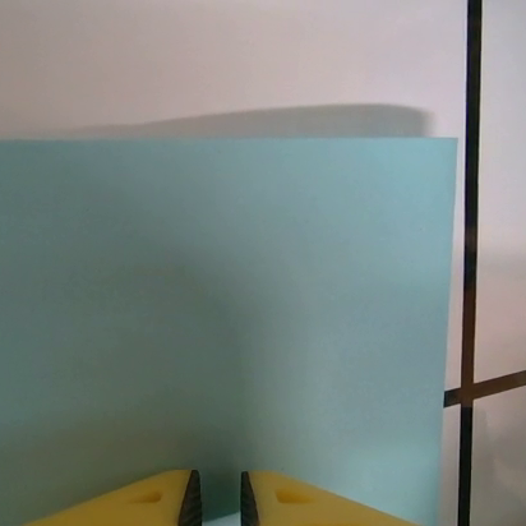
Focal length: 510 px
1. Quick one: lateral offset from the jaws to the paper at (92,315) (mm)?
Should be 21 millimeters left.
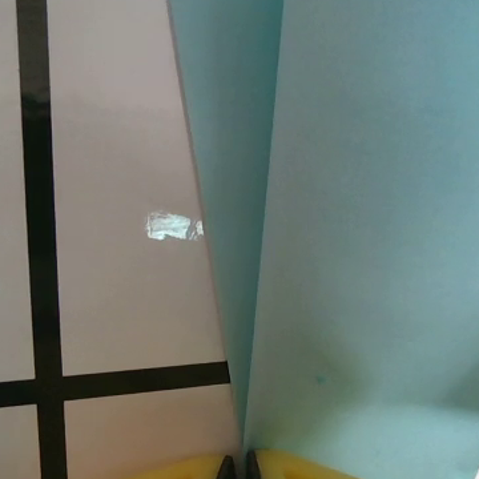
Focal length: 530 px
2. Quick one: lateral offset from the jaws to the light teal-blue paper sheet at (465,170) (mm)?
Should be 40 millimeters right.
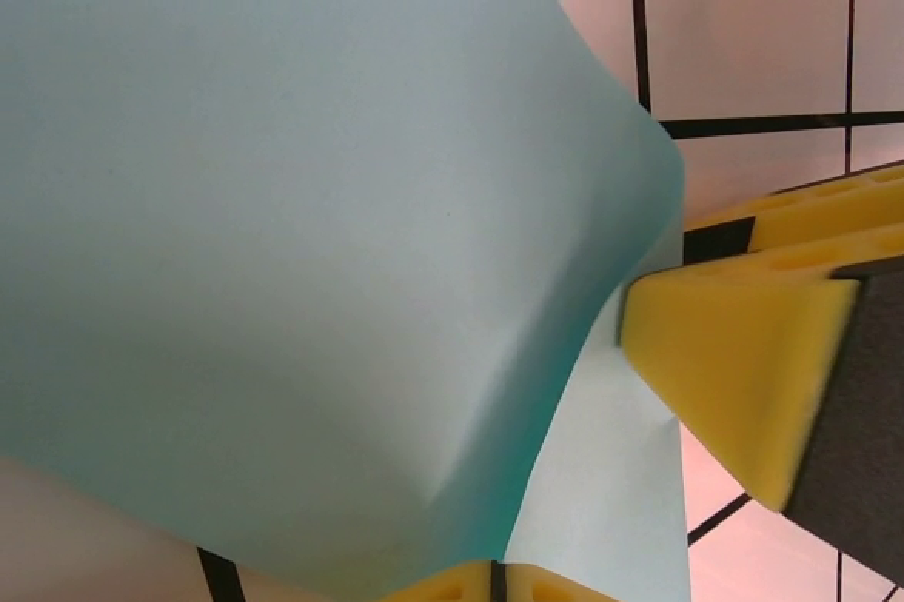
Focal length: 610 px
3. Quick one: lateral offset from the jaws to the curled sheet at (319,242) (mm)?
Should be 26 millimeters left.
